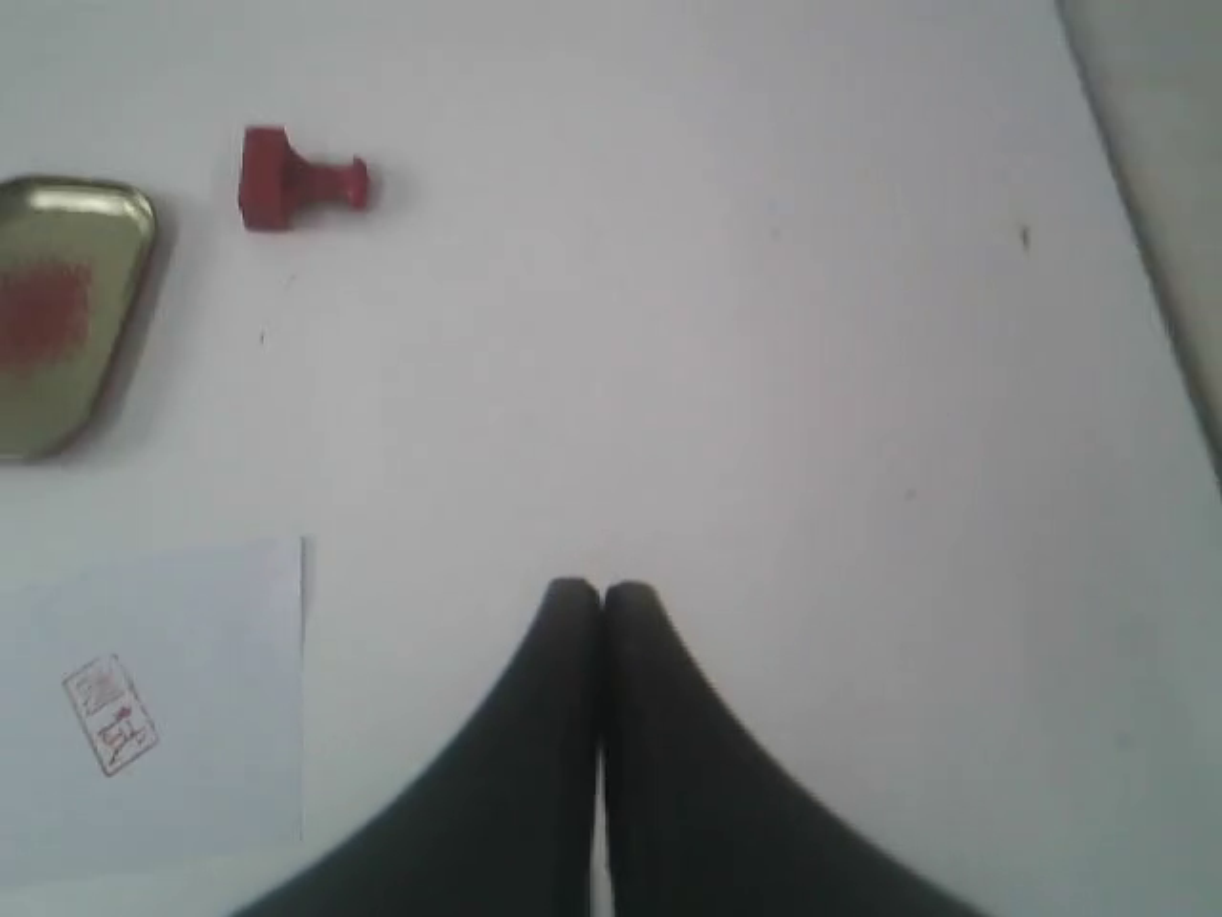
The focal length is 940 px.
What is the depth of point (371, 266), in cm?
44.2
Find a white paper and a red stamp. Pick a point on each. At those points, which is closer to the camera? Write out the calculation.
White paper: pixel (153, 707), depth ≈ 35.2 cm
Red stamp: pixel (293, 178), depth ≈ 44.8 cm
Compare the depths: 35.2 < 44.8
Closer to the camera: white paper
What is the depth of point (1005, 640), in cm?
36.2
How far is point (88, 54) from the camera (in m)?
0.500
